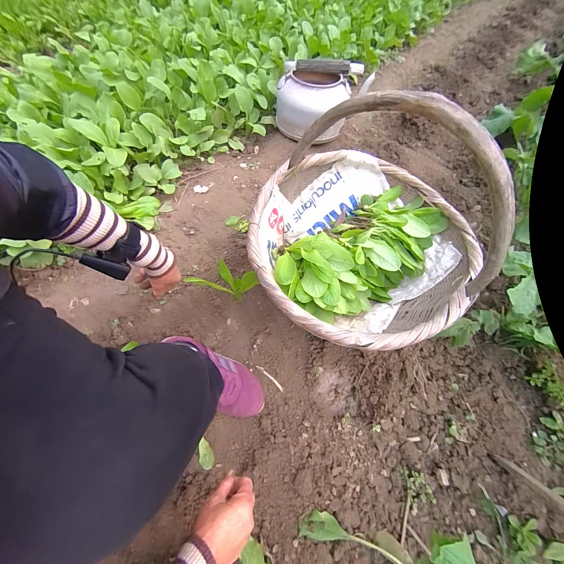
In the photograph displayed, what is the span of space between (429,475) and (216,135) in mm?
1082

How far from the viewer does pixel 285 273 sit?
48.1 cm

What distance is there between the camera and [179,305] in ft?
1.946

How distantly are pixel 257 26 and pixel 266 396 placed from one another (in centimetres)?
144.8

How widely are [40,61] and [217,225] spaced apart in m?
0.812

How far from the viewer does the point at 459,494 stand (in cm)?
46.0

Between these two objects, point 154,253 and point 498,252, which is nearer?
point 498,252

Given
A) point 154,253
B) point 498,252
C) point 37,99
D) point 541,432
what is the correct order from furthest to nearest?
1. point 37,99
2. point 541,432
3. point 154,253
4. point 498,252

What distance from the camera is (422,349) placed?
1.940 ft

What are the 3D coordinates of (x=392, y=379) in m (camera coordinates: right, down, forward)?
(0.240, 0.211, 0.529)

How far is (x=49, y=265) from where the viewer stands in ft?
1.963

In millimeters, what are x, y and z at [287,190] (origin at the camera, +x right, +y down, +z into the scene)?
(13, -211, 561)

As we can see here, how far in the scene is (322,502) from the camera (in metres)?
0.429

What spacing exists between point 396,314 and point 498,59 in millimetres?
1700

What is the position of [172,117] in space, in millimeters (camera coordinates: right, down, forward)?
(-364, -545, 808)

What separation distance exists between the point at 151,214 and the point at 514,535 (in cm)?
101.3

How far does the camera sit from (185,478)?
1.463 feet

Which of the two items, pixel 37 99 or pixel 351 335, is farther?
pixel 37 99

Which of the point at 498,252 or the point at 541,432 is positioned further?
the point at 541,432

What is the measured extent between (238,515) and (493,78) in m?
2.010

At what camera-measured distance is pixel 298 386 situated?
0.535 metres

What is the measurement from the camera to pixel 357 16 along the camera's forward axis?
1.212 meters

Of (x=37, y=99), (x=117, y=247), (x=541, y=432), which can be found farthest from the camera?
(x=37, y=99)
